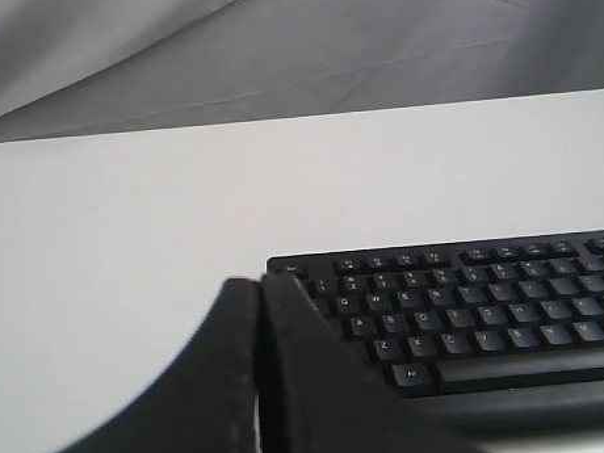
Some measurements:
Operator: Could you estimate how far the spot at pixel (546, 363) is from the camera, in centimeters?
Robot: about 35 cm
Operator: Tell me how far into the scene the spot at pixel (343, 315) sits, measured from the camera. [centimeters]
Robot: about 37 cm
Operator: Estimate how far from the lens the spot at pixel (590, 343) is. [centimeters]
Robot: about 37 cm
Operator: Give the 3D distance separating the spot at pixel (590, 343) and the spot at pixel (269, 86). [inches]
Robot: about 28 in
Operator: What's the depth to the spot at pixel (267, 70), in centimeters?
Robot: about 97 cm
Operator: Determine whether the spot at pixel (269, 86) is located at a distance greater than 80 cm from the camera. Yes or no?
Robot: yes
